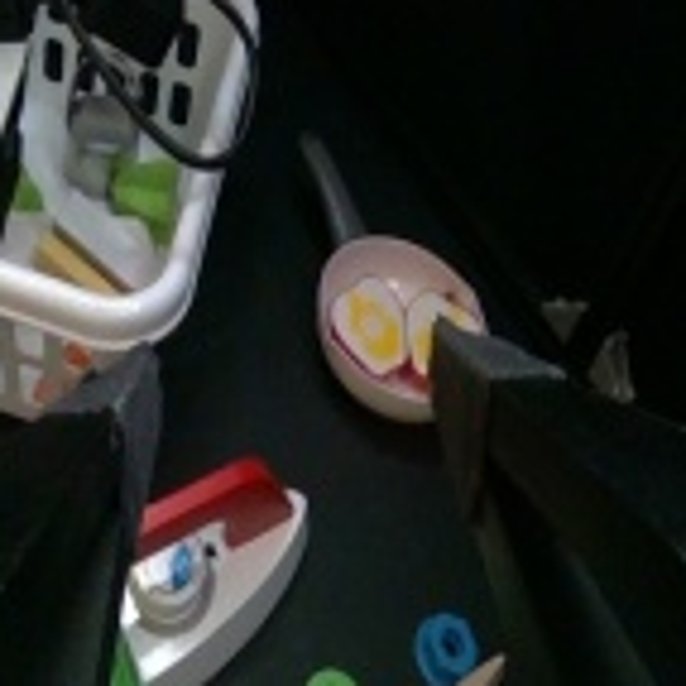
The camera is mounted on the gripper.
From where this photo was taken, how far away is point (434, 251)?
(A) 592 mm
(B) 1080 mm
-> (A) 592 mm
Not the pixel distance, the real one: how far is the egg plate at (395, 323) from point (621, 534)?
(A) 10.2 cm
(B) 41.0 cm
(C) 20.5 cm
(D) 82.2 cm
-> (B) 41.0 cm
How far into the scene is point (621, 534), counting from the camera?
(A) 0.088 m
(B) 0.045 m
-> (A) 0.088 m
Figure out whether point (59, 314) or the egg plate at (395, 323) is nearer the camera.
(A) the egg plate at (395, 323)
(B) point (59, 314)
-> (B) point (59, 314)
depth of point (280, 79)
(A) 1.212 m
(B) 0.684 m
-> (B) 0.684 m
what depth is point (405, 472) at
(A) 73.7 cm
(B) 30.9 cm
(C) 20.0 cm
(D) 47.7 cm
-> (D) 47.7 cm
